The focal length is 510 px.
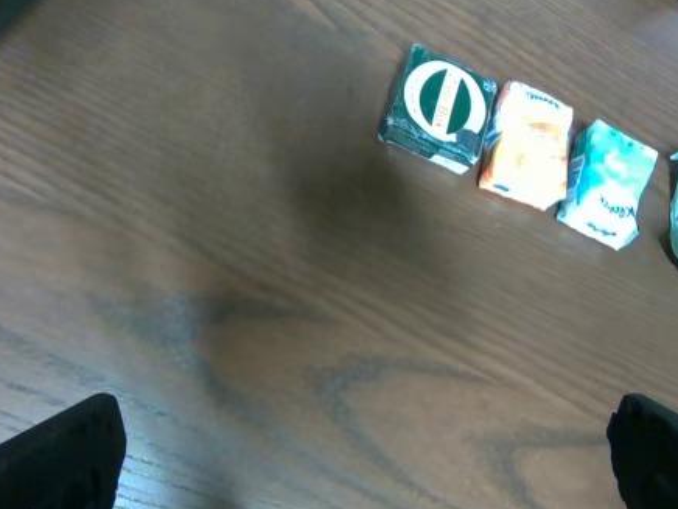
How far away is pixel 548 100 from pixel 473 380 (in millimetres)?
187

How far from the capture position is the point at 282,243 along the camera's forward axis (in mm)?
290

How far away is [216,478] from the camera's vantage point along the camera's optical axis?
0.254m

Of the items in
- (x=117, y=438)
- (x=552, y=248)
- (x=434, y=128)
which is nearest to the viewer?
(x=117, y=438)

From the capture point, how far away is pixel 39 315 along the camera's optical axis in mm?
253

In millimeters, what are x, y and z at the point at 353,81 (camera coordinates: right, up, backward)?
(10, 112, -326)

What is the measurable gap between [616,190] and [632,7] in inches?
7.92

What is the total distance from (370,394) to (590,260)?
17.9cm

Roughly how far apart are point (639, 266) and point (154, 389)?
1.059ft

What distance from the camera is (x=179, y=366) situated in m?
0.262

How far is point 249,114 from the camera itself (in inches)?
11.95

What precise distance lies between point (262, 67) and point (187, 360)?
0.588ft

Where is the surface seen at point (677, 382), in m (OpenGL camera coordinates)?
(0.230, -0.087, -0.330)

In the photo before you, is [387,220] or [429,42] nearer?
[387,220]

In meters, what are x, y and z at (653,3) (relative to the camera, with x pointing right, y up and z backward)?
(0.272, 0.216, -0.416)

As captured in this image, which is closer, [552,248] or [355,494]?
[355,494]

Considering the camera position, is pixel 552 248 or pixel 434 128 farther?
pixel 552 248

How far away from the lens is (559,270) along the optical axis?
32.9cm

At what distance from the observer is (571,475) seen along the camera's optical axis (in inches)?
11.72

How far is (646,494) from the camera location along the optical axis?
0.263ft

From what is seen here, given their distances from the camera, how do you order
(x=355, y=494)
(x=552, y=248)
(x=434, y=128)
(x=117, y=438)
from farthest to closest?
(x=552, y=248) > (x=434, y=128) > (x=355, y=494) > (x=117, y=438)

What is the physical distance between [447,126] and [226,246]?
0.491 feet

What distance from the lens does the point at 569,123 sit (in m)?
0.327
